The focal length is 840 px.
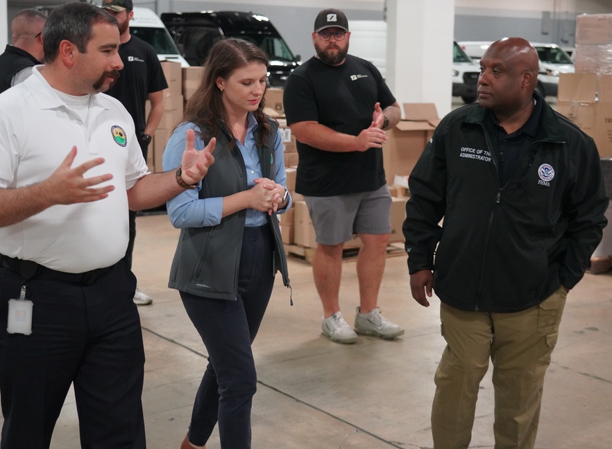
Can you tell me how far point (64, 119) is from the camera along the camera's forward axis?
2.22 metres

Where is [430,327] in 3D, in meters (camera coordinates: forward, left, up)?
(4.99, -0.74, -0.61)

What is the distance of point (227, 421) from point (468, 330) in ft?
2.71

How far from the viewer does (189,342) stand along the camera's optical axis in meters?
4.66

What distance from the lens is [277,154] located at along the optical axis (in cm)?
303

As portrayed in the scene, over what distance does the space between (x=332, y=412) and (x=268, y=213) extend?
1.27 meters

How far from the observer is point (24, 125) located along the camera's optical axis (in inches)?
84.0

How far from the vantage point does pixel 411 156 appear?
7.88m

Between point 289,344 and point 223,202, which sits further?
point 289,344

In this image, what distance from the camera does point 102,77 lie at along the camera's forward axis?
2.25m

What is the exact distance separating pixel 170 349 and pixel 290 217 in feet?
7.96

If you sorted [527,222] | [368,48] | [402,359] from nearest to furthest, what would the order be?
1. [527,222]
2. [402,359]
3. [368,48]

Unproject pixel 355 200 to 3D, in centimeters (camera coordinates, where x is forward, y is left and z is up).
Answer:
(457, -27, 13)

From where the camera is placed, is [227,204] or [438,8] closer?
[227,204]

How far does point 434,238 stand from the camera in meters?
2.87

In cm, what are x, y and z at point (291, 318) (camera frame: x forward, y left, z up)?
(515, 9, -58)

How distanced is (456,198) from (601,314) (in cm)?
298

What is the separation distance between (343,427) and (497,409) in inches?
35.7

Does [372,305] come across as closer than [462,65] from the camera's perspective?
Yes

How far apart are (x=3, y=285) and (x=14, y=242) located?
13 cm

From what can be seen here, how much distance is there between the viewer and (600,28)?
251 inches

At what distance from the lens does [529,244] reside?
267 cm

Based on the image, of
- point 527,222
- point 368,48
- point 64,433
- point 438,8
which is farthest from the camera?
point 368,48
